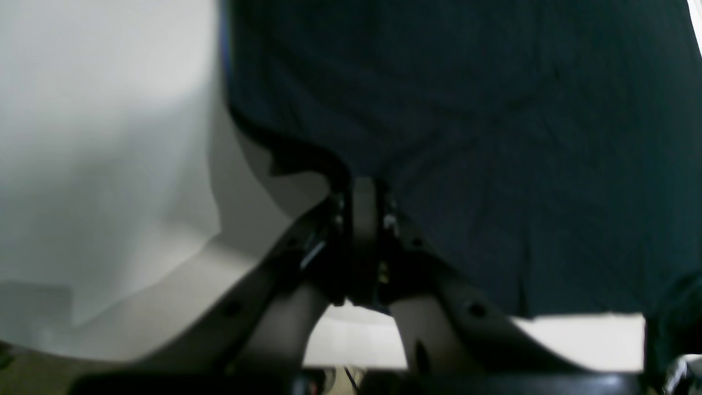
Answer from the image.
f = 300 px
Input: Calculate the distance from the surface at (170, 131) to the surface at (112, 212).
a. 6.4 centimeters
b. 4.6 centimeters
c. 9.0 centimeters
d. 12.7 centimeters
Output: b
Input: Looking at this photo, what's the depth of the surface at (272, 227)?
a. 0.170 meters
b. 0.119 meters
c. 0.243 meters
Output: a
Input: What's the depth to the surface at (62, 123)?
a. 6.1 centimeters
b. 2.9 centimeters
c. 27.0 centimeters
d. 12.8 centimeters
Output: d
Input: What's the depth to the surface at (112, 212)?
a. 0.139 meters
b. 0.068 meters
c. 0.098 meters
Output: a
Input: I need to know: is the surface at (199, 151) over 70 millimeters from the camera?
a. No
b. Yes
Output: b
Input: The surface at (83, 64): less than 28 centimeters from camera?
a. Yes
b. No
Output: a
